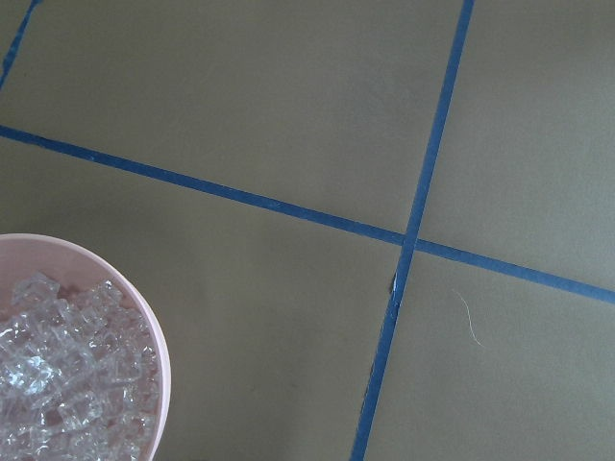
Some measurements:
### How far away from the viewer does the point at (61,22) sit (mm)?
423 mm.

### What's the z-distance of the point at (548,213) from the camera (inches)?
15.1 in.

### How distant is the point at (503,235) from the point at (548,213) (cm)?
4.5 cm.

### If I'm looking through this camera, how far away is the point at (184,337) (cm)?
36.4 cm.

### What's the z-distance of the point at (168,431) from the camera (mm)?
350 mm.

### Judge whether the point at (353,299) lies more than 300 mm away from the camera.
Yes.

